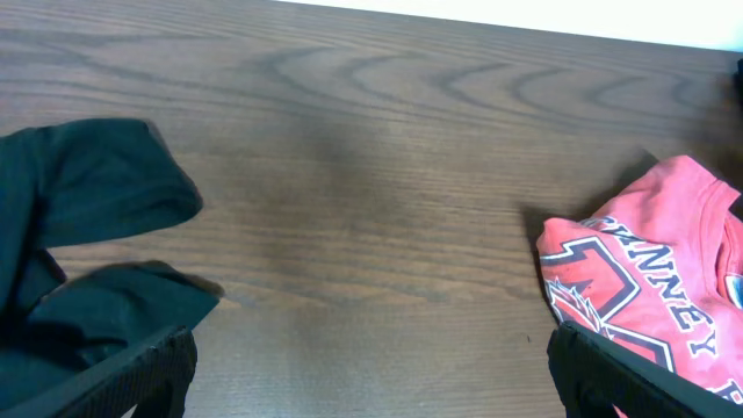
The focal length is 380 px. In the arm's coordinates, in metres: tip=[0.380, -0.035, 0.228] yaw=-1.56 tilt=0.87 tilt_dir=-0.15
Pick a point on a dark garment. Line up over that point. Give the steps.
Dark garment: at (96, 186)
Going straight down, the gripper lands at: (317, 359)
Error right in the picture ≈ -0.190 m
Error up in the picture ≈ 0.129 m
Picture right, in the arm's axes = (cos(yaw), sin(yaw)) = (cos(-1.56), sin(-1.56)) = (0.011, -1.000)
Picture up, in the arm's axes = (-sin(yaw), cos(yaw)) = (1.000, 0.011)
Move = error right × picture right + error up × picture up = -0.190 × (0.011, -1.000) + 0.129 × (1.000, 0.011) = (0.127, 0.191) m
Goal = tip + move = (0.380, -0.035) + (0.127, 0.191) = (0.507, 0.156) m
Length of the move = √(0.127² + 0.191²) = 0.229 m
Lined up to begin with (within 0.02 m)? 0.229 ≥ 0.02, so no
